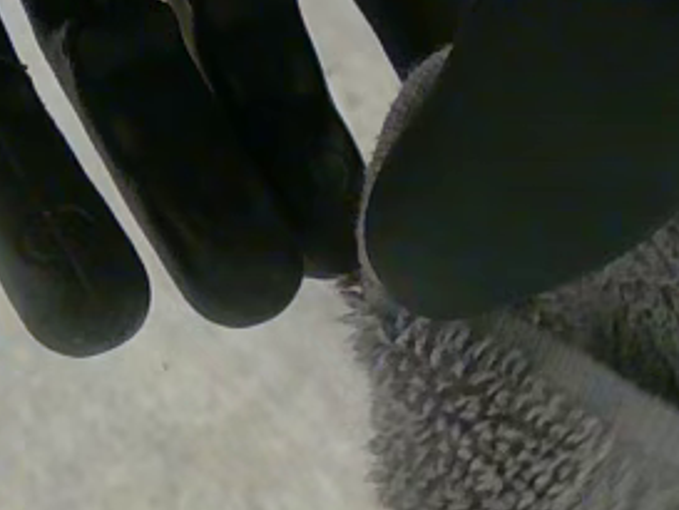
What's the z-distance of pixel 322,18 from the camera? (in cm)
roughly 76.9 cm
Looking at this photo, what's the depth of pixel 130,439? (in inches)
roughly 26.4 in
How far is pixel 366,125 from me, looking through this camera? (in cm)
roughly 76.6 cm
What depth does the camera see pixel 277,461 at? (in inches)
roughly 27.5 in
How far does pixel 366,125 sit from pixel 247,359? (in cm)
roughly 20.5 cm
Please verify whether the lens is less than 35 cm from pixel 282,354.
no
